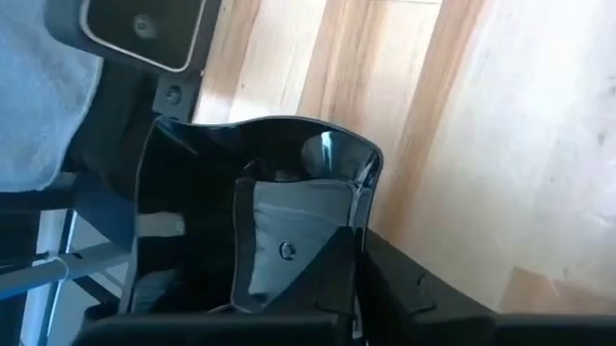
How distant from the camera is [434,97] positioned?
0.115 meters

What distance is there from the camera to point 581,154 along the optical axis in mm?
95

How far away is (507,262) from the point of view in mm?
102

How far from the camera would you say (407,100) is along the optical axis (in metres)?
0.120

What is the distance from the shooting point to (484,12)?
10.9cm

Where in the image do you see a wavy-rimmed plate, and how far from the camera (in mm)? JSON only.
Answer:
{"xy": [245, 170], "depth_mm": 128}

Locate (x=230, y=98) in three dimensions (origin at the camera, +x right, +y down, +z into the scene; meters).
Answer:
(-0.034, -0.033, 0.159)

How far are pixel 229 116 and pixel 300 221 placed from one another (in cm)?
6.4

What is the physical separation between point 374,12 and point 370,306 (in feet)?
0.330

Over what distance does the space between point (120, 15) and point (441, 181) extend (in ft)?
0.423

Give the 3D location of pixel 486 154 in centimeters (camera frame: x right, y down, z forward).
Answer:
(5.5, -0.6, 10.6)

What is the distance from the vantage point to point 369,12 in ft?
0.420

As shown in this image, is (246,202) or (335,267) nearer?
(335,267)

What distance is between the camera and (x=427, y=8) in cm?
11.8

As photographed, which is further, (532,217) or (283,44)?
(283,44)

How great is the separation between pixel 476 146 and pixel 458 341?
80 mm

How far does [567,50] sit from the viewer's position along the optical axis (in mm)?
97

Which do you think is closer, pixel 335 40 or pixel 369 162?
pixel 369 162
